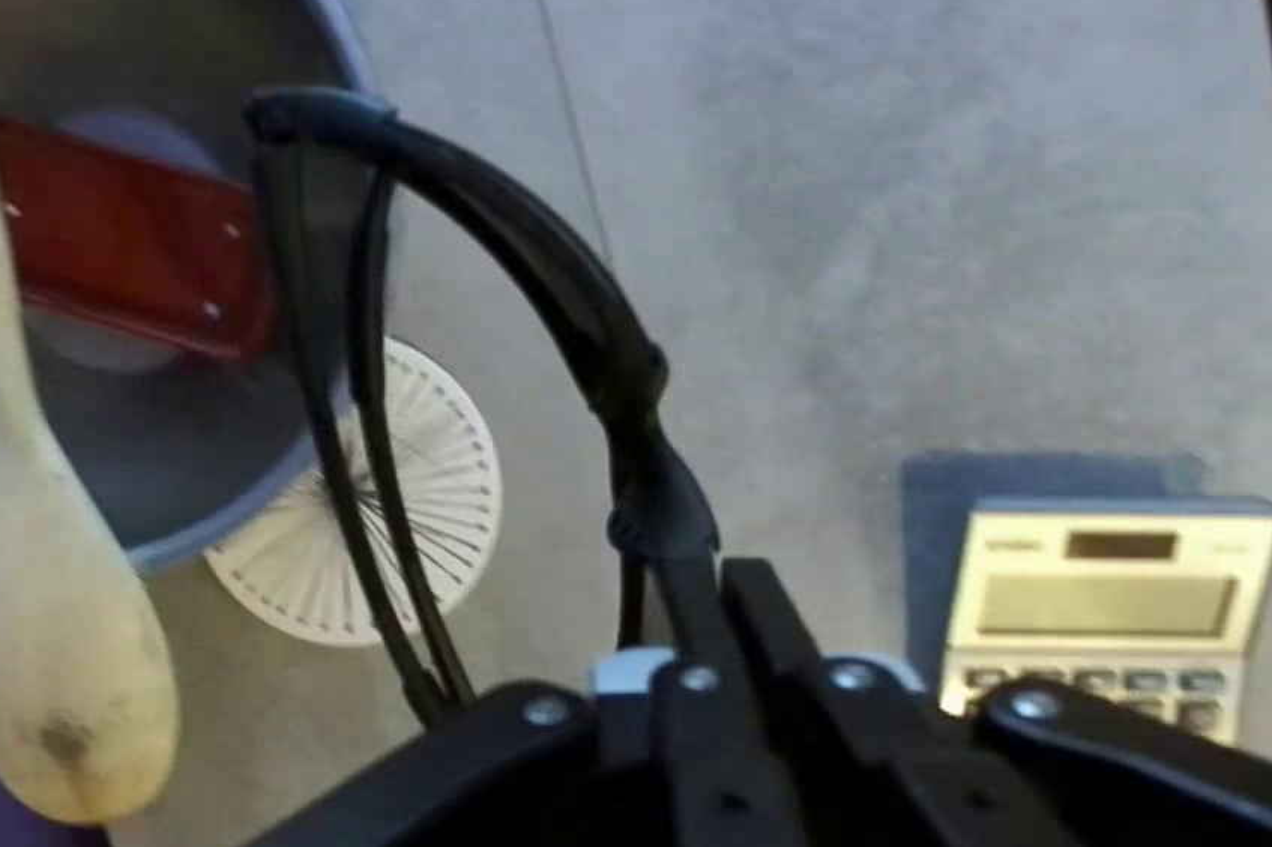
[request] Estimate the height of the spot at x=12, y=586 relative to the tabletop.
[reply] 9.0cm
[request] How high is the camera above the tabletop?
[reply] 36.7cm
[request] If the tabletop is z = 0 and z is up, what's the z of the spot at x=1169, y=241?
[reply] 0.0cm
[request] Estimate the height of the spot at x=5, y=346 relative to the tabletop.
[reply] 8.8cm
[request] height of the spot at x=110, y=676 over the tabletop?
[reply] 8.4cm
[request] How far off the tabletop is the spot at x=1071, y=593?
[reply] 2.0cm
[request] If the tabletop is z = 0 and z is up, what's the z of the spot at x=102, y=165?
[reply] 4.2cm
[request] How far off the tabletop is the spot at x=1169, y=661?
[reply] 1.5cm
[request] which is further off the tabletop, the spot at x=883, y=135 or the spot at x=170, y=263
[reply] the spot at x=170, y=263
